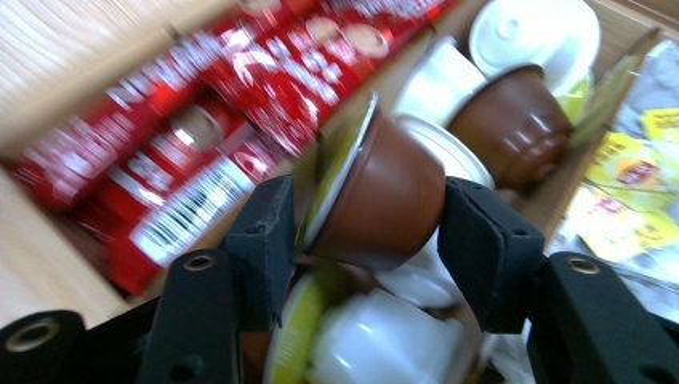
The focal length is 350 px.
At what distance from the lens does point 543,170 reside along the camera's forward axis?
0.130 meters

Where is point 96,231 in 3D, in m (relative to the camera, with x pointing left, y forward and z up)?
(0.081, 0.116, -0.013)

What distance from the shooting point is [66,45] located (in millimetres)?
113

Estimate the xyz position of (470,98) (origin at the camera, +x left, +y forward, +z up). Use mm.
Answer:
(-49, 131, 35)

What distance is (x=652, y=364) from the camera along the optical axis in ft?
0.145

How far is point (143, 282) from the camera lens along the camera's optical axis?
0.084m

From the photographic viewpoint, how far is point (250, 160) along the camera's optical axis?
0.339 feet

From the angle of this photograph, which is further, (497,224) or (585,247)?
(585,247)

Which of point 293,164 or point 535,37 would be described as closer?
point 293,164

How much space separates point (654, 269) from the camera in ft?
0.367

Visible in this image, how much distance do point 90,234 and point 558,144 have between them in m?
0.166

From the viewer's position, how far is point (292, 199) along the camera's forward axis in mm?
87

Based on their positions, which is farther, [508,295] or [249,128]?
[249,128]

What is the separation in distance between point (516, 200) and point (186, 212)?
0.117 meters

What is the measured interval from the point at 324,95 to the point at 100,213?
0.284ft

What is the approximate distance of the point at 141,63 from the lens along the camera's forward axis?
11.6 cm

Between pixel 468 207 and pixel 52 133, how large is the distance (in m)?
0.123
